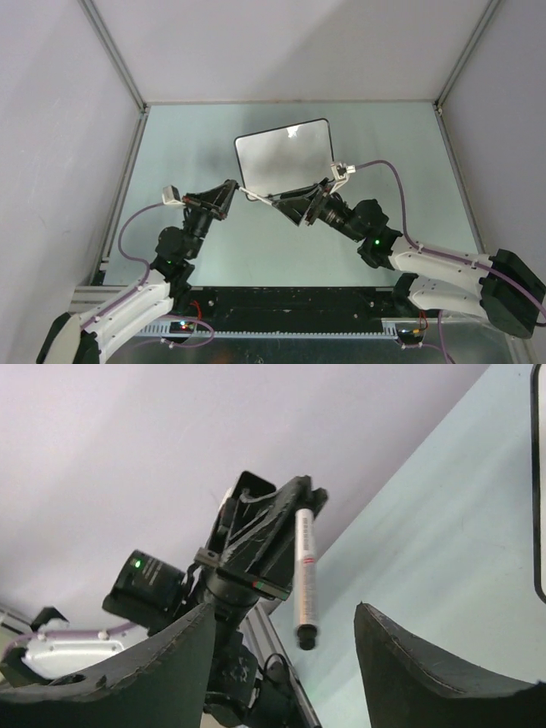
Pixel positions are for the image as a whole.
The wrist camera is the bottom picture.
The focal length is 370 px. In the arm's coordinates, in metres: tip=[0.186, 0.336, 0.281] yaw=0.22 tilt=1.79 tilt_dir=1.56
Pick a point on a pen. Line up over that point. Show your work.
Pen: at (306, 577)
Where the gripper would land: (315, 636)
Error right in the image ≈ 0.003 m
Error up in the image ≈ 0.035 m
Image right, in the arm's axes = (cos(yaw), sin(yaw)) = (cos(0.22), sin(0.22)) = (0.976, 0.218)
Image up, in the arm's axes = (-sin(yaw), cos(yaw)) = (-0.218, 0.976)
Move = error right · image right + error up · image up = 0.003 · (0.976, 0.218) + 0.035 · (-0.218, 0.976) = (-0.005, 0.035) m
Target = tip + move = (0.186, 0.336) + (-0.005, 0.035) = (0.181, 0.371) m
Distance to move = √((-0.005)² + 0.035²) = 0.035 m
Lined up to begin with (within 0.02 m)? 0.035 ≥ 0.02, so no
